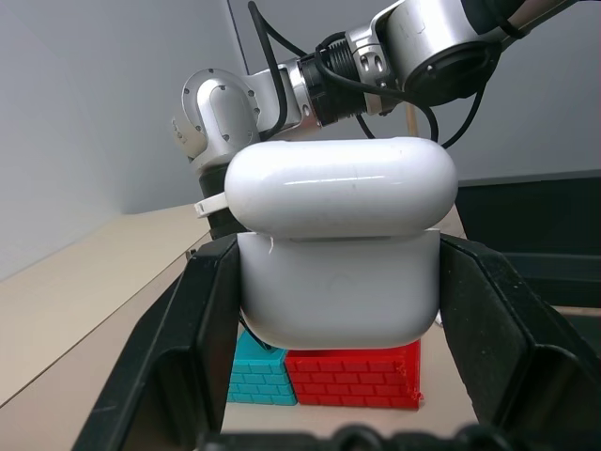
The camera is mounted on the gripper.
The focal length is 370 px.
Euclidean the point at (408, 18)–the red tray at (352, 375)	23.3 cm
the white case at (340, 254) depth (from camera)	8.7 cm
estimated depth of the red tray at (352, 375)	18.7 cm
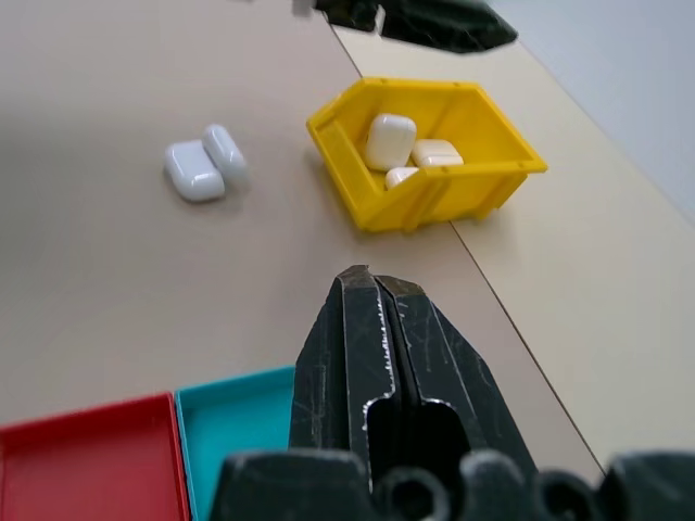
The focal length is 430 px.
Euclidean the point at (332, 46)–the bin at (424, 194)	30.1 cm
the bin at (424, 194) depth (from camera)	32.4 cm
estimated depth of the point at (411, 354)	6.4 cm
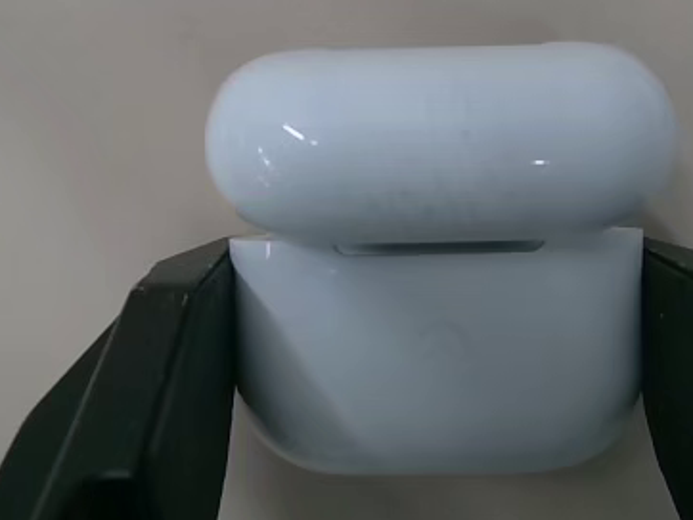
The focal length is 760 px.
Euclidean the white case at (433, 354)–the point at (533, 94)	3.0 cm
the point at (247, 176) depth (from camera)	7.5 cm
estimated depth of the white case at (433, 354)	8.3 cm
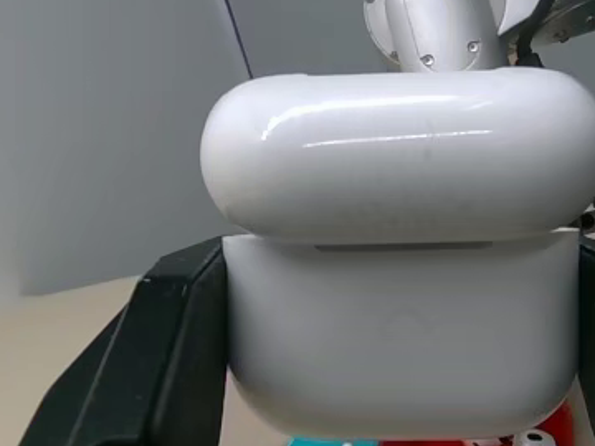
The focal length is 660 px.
Euclidean the white case at (404, 268)–the point at (214, 441)	3.4 cm
the white case at (404, 268) depth (from camera)	8.6 cm
estimated depth of the point at (367, 131)	7.5 cm
